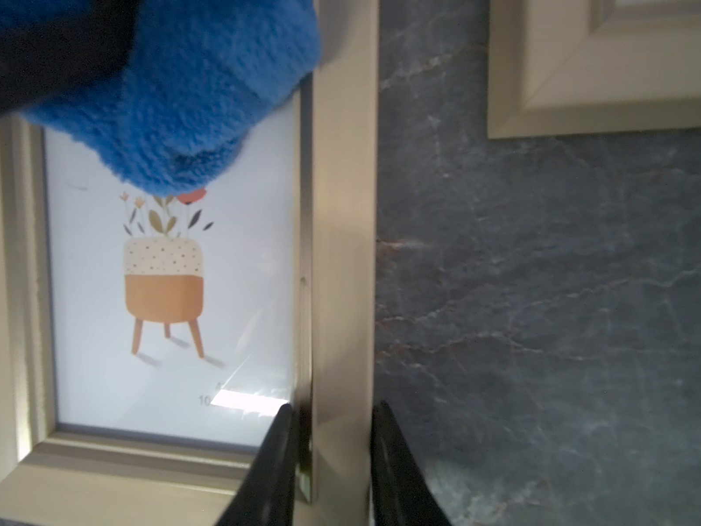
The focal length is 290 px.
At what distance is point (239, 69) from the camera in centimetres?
6.5

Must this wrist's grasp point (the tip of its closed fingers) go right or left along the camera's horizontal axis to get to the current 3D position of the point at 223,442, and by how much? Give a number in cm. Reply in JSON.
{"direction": "left", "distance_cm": 4.5}

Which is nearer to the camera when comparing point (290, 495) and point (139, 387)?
point (290, 495)

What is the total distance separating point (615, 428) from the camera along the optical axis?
9.8 cm

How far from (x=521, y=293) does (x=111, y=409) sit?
15.3 cm

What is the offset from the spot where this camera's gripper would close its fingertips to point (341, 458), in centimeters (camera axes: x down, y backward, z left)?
(0.5, 0.5, 0.0)

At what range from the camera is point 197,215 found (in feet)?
0.321

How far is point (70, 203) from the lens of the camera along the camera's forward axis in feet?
0.326

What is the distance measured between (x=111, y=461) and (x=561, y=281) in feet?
0.542

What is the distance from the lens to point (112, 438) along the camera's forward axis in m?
0.109

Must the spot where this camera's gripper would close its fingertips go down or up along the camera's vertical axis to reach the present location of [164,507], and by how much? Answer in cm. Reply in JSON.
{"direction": "down", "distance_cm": 3.0}

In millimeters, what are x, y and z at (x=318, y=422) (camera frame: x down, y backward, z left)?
(45, -90, 10)

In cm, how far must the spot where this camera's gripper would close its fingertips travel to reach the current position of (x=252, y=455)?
4.0

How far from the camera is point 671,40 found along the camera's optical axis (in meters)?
0.074

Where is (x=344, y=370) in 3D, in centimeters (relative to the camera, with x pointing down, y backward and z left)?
(3.0, -8.9, 0.2)

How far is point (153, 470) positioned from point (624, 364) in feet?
0.522

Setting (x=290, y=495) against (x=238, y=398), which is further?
(x=238, y=398)

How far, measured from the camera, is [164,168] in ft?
0.239

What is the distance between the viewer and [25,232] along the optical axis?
96 millimetres

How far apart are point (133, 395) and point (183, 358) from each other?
2.6 cm

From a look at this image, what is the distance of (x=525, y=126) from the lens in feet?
0.292

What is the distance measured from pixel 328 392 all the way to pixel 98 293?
0.092 meters

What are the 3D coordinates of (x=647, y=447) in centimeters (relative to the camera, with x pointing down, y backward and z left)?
(5.2, -9.7, -8.9)

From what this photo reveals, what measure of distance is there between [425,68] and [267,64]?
51mm
